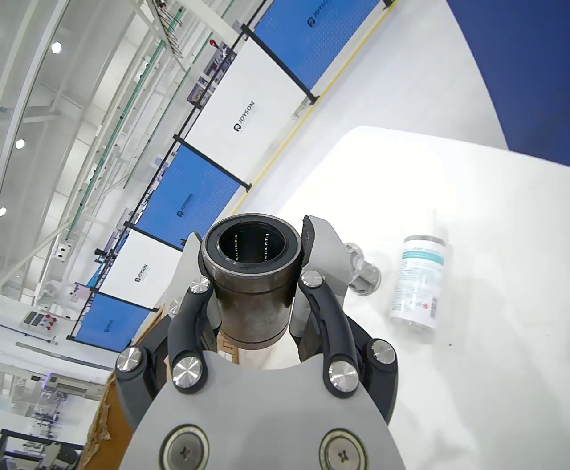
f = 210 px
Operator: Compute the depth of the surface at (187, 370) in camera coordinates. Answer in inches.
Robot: 2.2
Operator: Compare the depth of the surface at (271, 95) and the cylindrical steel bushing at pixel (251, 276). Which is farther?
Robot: surface at (271, 95)
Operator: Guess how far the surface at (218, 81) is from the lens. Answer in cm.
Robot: 255.4
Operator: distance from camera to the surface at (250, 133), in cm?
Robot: 273.3
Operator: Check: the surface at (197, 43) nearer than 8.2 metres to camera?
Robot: yes
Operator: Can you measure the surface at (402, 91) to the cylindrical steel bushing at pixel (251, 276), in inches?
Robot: 78.8
